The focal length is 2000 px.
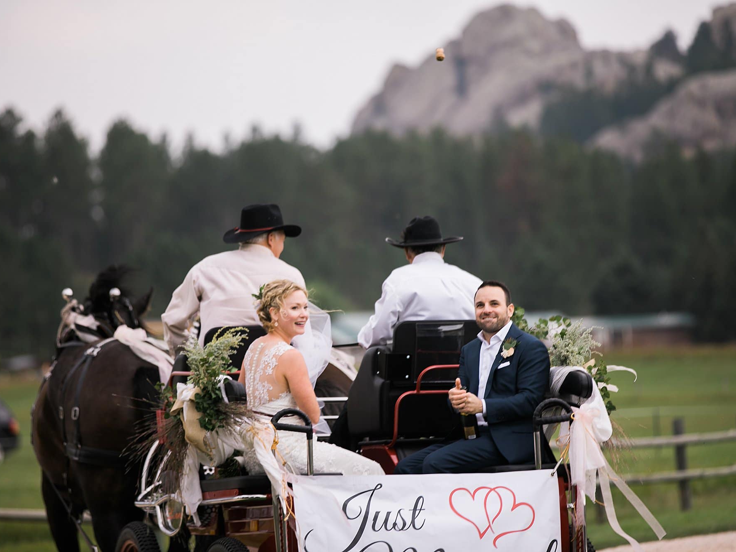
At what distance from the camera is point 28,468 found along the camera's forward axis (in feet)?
163

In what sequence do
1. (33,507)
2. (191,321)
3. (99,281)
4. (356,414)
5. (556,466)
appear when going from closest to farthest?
(556,466) < (356,414) < (191,321) < (99,281) < (33,507)

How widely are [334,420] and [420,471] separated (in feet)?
7.30

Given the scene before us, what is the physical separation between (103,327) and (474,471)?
601cm

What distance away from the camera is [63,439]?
13.8 meters

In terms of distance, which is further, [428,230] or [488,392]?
[428,230]

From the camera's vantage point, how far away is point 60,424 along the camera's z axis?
45.3 ft

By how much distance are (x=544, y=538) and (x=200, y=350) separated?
7.48ft

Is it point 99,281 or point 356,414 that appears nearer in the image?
point 356,414

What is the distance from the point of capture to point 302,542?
28.0 ft

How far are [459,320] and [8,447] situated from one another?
43216 mm

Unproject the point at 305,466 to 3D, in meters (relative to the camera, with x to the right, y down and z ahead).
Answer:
(-0.29, 0.87, 9.20)

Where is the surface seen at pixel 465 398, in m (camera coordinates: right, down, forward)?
(0.43, 0.55, 8.92)

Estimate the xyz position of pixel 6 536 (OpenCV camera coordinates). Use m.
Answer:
(-5.37, 3.86, 29.63)

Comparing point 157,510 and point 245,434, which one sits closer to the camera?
point 245,434

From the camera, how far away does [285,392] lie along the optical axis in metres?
9.63

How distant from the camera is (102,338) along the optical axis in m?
14.8

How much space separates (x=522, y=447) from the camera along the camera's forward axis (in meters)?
9.28

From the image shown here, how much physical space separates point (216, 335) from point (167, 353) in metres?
2.40

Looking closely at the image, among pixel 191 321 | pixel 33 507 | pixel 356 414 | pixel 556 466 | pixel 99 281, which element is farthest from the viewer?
pixel 33 507

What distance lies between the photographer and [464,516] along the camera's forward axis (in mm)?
8517

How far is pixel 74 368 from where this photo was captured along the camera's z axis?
44.6 ft

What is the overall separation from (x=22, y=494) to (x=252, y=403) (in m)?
29.3
